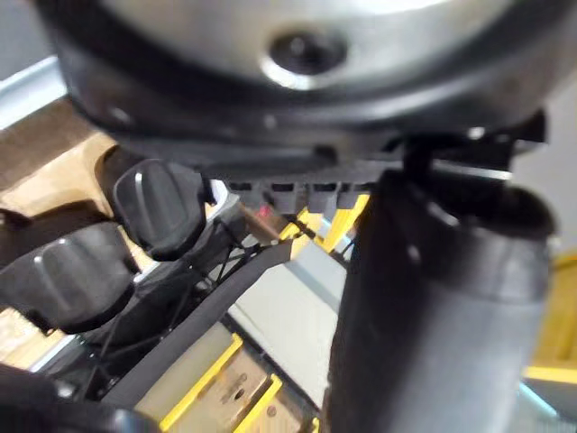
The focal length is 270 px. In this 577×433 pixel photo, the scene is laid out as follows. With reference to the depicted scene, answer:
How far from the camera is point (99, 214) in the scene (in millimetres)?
382

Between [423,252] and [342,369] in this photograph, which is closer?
[423,252]

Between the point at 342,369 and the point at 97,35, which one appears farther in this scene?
the point at 342,369

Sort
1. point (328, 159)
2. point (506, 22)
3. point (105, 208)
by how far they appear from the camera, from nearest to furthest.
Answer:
point (506, 22) → point (328, 159) → point (105, 208)

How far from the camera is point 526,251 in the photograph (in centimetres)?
4.2

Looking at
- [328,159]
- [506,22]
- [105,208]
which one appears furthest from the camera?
[105,208]

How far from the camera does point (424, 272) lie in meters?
0.05

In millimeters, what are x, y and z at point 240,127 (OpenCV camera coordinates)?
(-11, -20, 50)

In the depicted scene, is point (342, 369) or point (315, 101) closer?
point (315, 101)

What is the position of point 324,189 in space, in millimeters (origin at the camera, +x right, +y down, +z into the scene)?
(8, -16, 97)

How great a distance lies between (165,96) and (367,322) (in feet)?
0.19

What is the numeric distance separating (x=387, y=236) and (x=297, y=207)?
0.06m

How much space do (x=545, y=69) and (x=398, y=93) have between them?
0.02 meters

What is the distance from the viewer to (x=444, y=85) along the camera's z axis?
4.1 centimetres

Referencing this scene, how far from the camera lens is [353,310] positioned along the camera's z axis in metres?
0.06

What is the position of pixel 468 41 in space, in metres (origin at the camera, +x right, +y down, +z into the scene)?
(0.024, -0.028, 0.039)

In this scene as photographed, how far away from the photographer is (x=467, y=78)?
4.0 cm

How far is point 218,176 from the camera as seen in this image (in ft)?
0.24

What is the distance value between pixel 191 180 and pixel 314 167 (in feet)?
1.54

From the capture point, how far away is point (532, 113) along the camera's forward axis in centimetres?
4.4

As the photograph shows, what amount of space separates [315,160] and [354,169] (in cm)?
1.4

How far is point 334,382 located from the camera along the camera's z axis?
0.243 ft

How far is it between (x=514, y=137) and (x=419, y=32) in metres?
0.02
